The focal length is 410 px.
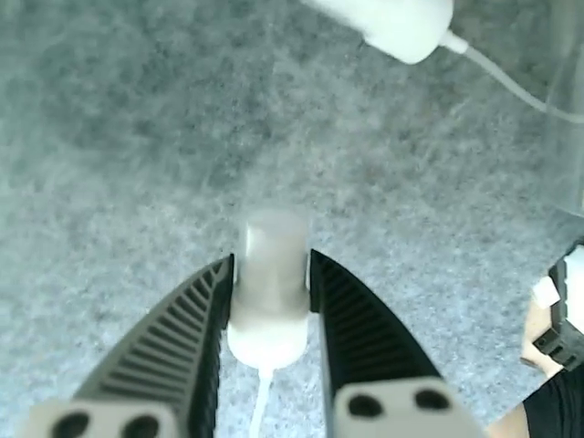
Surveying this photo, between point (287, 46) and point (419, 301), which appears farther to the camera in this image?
point (419, 301)

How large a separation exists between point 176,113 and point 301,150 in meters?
0.057

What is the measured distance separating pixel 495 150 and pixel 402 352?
151 mm

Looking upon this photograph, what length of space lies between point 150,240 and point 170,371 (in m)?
0.117

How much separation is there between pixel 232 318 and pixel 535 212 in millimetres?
185

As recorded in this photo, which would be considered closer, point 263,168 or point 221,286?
point 221,286

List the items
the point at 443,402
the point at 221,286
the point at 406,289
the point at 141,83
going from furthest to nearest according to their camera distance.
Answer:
the point at 406,289, the point at 141,83, the point at 221,286, the point at 443,402

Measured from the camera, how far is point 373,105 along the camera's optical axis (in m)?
0.186

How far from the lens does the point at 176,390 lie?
8.4cm

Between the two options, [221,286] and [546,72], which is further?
[546,72]

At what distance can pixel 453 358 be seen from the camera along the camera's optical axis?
260 millimetres

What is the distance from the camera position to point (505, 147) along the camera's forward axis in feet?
0.676

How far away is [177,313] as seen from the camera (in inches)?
4.16

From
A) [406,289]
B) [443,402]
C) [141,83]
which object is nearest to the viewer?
[443,402]

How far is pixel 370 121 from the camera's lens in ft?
0.619

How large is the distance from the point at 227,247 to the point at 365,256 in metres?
0.073

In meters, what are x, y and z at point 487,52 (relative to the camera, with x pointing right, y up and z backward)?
(0.088, 0.076, -0.184)

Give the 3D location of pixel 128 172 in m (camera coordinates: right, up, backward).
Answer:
(-0.071, 0.022, -0.180)

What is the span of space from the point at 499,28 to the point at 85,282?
22.1 cm

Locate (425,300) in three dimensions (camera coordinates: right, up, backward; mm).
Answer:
(78, -45, -237)

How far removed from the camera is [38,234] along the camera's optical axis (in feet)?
0.603

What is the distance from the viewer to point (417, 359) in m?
0.091

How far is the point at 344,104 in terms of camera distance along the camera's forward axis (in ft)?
0.603
